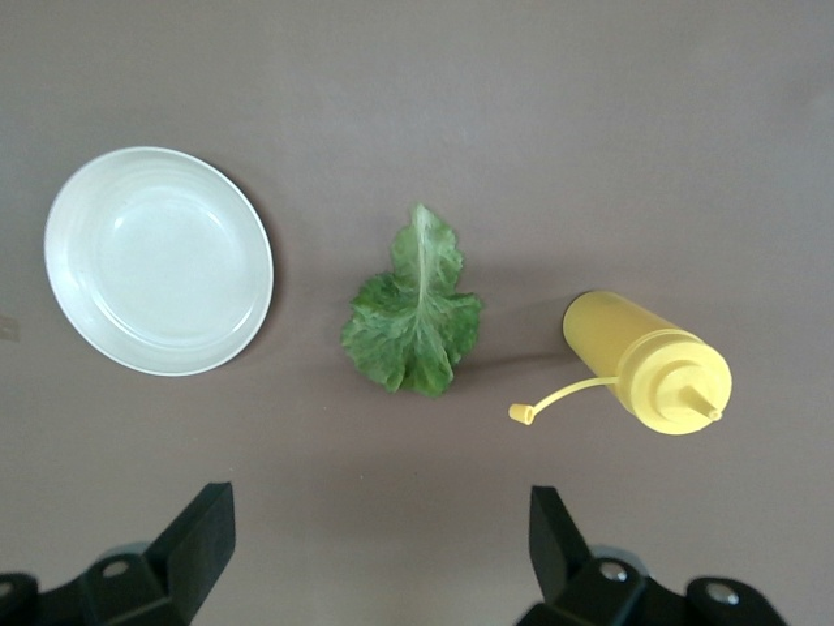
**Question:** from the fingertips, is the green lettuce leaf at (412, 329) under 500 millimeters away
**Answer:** Yes.

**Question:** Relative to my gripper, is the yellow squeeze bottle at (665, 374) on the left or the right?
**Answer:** Right, that's it.

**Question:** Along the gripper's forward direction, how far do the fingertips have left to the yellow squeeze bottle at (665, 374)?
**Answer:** Roughly 0.133 meters ahead of the tips.

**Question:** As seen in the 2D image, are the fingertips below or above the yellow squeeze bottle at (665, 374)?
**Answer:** The fingertips appear below the yellow squeeze bottle at (665, 374) in the 2D image.

